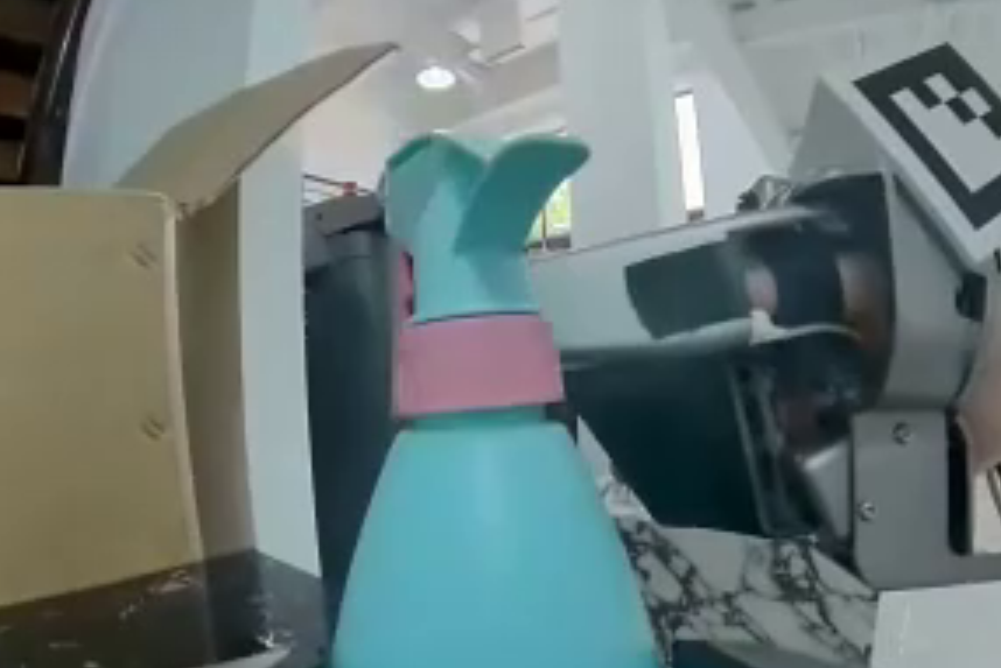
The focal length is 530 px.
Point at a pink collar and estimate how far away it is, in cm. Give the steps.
Location: (477, 361)
Edges: (397, 337), (551, 337)
Span in the image = 551 − 397 = 154 px
True span ≈ 2.5 cm
Distance = focal length × true span / span in the image = 530 × 2.5 / 154 = 8.6 cm
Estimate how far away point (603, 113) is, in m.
1.185
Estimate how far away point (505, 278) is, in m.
0.084
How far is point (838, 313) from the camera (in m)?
0.128
